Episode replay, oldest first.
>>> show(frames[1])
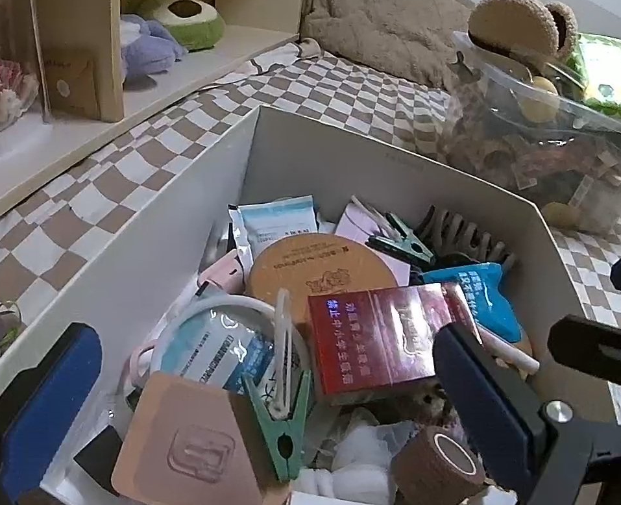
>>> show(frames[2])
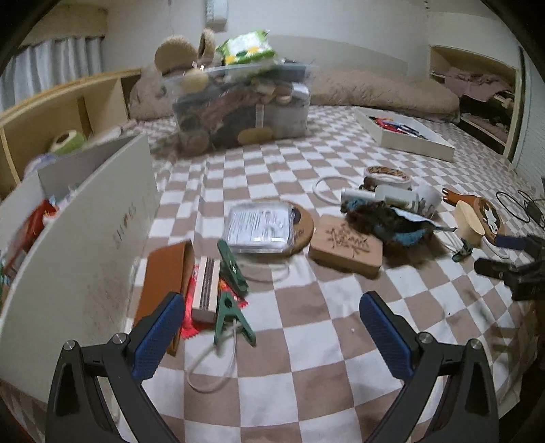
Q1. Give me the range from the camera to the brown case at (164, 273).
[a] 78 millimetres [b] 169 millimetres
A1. b

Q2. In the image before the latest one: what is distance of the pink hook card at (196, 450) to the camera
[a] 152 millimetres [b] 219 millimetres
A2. a

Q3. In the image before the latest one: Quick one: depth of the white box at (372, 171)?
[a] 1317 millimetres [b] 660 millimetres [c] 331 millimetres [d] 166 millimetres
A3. c

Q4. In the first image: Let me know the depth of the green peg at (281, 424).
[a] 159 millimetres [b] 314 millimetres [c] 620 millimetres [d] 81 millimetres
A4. a

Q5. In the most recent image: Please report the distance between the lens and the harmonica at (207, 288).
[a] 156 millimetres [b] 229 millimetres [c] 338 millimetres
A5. a

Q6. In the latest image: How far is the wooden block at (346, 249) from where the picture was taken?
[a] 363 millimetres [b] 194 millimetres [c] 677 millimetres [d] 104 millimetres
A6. b

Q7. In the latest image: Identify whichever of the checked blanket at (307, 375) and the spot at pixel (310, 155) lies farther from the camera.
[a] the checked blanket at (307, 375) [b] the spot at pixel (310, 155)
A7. b

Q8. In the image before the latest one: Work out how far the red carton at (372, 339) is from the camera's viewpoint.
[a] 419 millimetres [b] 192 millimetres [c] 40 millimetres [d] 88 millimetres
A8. b

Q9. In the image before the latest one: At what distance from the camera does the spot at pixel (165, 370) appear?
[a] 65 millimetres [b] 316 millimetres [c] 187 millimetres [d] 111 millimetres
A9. c

